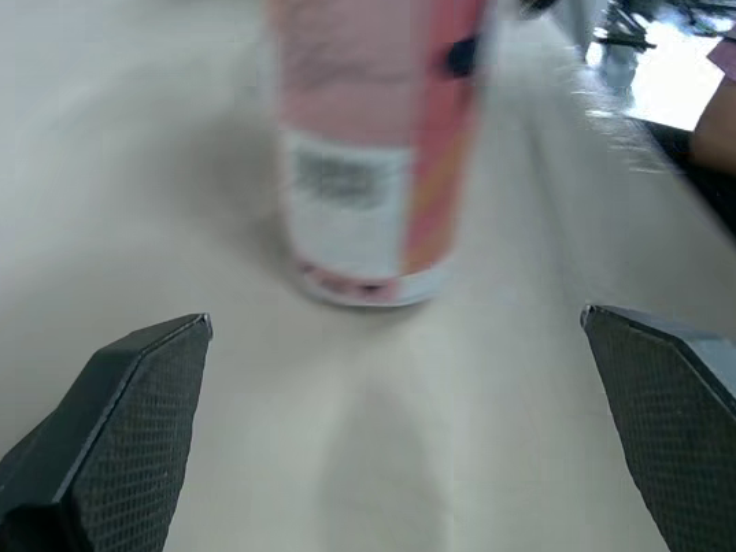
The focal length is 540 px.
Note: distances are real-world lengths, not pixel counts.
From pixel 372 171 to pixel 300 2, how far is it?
4.1 cm

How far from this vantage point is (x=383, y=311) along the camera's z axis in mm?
160

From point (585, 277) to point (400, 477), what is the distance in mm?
99

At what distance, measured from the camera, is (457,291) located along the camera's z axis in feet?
0.555

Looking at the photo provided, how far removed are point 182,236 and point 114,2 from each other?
0.264 m

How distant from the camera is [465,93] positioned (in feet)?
0.428

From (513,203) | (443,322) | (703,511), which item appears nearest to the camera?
(703,511)

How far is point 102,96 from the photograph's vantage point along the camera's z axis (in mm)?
251

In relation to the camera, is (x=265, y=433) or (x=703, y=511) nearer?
(x=703, y=511)

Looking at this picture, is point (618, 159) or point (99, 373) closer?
point (99, 373)

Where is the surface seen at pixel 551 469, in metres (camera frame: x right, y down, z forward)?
(0.043, 0.045, 0.124)

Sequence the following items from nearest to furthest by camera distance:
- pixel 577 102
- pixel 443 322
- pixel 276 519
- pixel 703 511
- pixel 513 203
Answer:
1. pixel 703 511
2. pixel 276 519
3. pixel 443 322
4. pixel 513 203
5. pixel 577 102

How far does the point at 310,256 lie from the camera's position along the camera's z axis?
160 millimetres

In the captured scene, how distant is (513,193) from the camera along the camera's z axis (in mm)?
216

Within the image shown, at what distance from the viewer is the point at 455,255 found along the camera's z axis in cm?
18.3

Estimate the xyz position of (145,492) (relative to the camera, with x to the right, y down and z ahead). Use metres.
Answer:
(-0.030, 0.029, 0.071)

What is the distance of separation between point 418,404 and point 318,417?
2.6 cm

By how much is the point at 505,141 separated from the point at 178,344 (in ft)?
0.665

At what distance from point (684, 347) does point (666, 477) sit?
19 millimetres

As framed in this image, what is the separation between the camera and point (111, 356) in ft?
0.246

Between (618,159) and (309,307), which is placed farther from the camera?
(618,159)

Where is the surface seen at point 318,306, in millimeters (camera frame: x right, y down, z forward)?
(-15, 9, 160)

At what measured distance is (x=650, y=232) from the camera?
204 millimetres
